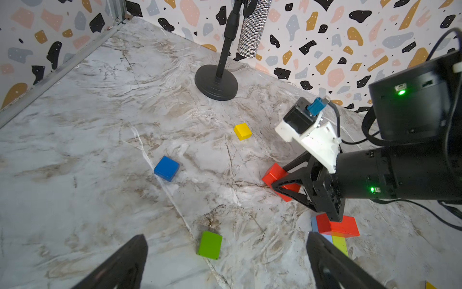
Edge to edge, how wide is the green block at (210, 242), in mm?
Approx. 29 mm
will need to grip the blue cube at (167, 167), how wide is it
In mm, please.
Approx. 33 mm
Camera-to-yellow cube at (242, 131) range, in mm?
Approx. 358 mm
Say the depth of the blue cube at (167, 167). In mm, please.
Approx. 269 mm
Which is further into the scene, the red block at (345, 229) or the round black stand at (217, 88)?
The round black stand
